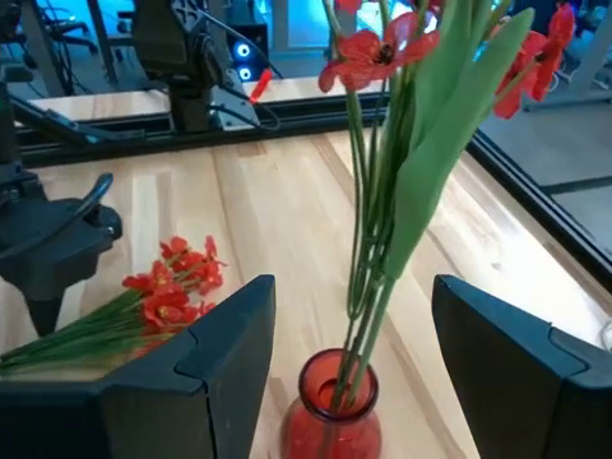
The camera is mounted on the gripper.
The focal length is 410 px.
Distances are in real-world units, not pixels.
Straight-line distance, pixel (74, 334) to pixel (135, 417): 33.9 cm.
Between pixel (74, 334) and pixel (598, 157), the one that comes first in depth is pixel (74, 334).
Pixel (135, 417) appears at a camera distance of 3.9 cm.
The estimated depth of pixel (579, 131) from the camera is 227.7 cm.
